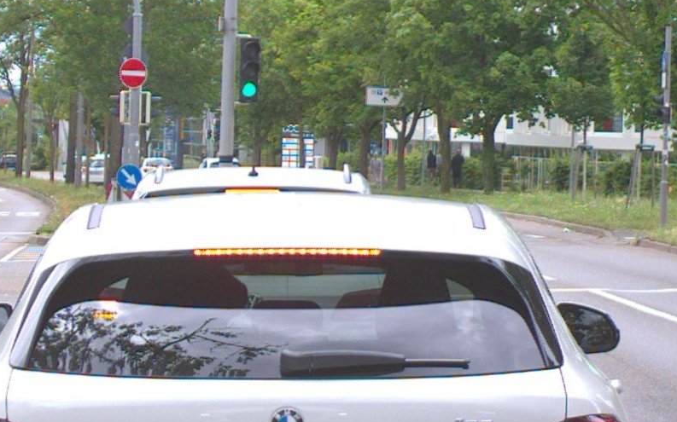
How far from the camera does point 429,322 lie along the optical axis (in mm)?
6545

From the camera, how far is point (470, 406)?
21.3ft

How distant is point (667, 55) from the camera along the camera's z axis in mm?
67596

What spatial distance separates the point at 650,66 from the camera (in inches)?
2910

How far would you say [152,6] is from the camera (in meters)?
65.0
